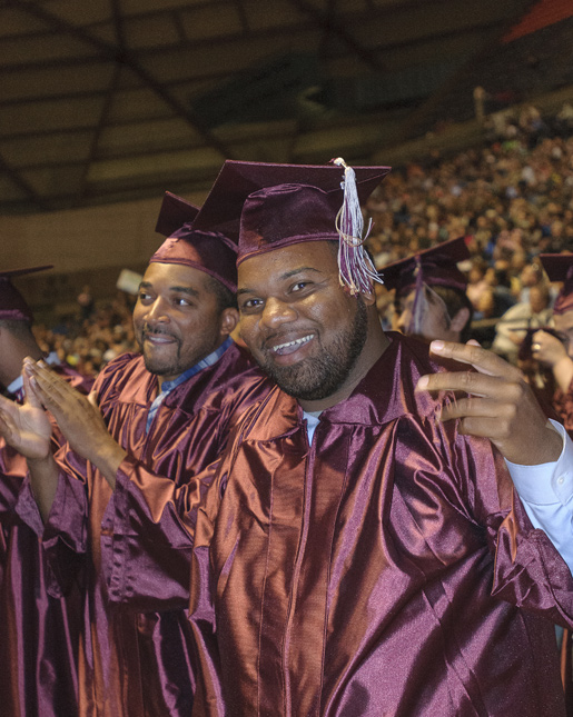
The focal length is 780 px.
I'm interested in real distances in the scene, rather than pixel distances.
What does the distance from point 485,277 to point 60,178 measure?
10.8 m

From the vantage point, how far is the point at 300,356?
1.79 m

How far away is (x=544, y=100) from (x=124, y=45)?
6854 millimetres

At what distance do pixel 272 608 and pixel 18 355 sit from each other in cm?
188

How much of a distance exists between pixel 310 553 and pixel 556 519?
20.4 inches

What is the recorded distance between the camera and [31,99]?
13.5 meters

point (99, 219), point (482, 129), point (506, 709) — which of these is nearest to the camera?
point (506, 709)

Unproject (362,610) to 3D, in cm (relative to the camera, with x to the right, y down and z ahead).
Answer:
(15, 51, 158)

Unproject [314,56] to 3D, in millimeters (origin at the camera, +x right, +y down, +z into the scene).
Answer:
(493, -5369, 13781)

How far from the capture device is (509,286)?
7.55 metres

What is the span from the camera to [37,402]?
247 centimetres

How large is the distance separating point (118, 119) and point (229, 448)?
44.7 ft

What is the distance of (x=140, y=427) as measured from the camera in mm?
2611

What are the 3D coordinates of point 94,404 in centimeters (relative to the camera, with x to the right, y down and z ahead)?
(-63, 15, 256)

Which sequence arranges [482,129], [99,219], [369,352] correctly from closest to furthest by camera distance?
[369,352] < [482,129] < [99,219]

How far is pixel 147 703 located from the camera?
7.59ft

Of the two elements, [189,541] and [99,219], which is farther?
[99,219]

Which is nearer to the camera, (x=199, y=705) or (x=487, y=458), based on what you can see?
(x=487, y=458)

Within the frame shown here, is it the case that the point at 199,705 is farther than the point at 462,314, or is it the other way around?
the point at 462,314

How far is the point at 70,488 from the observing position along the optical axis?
101 inches

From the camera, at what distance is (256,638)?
1.71 meters

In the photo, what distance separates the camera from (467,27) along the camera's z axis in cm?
1302

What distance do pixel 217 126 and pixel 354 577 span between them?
14.2m
